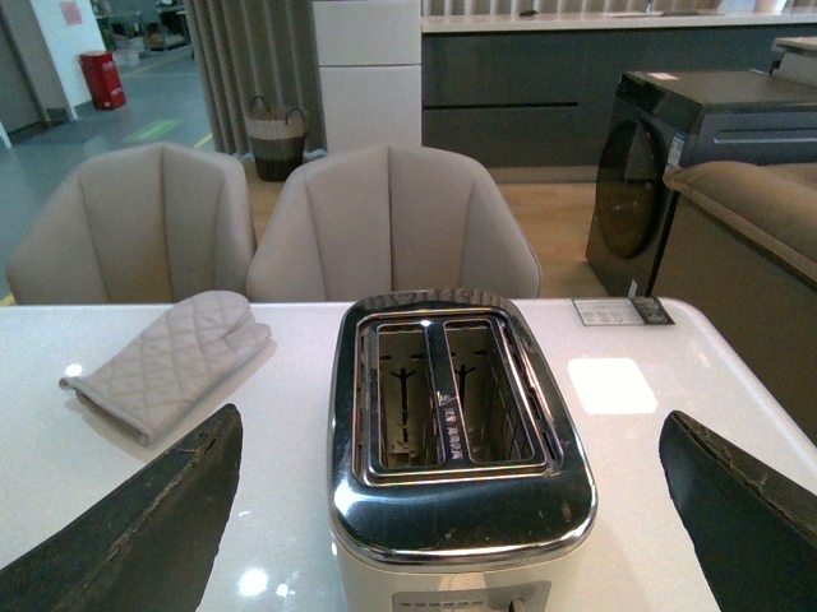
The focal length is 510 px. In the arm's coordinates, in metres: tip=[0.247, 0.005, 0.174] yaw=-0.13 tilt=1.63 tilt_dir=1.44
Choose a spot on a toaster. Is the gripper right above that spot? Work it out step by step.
Toaster: at (460, 504)
Where the gripper would land: below the picture
Error right in the picture ≈ 0.017 m
Error up in the picture ≈ 0.120 m
Picture right, in the arm's axes = (cos(yaw), sin(yaw)) = (cos(-0.13), sin(-0.13)) = (0.992, -0.130)
Picture up, in the arm's axes = (-sin(yaw), cos(yaw)) = (0.130, 0.992)
Move = error right * picture right + error up * picture up = 0.017 * (0.992, -0.130) + 0.120 * (0.130, 0.992) = (0.032, 0.117) m
Target = tip + move = (0.247, 0.005) + (0.032, 0.117) = (0.279, 0.122) m
Length of the move = sqrt(0.032^2 + 0.117^2) = 0.121 m
Lined up (within 0.02 m)? 0.121 >= 0.02, so no
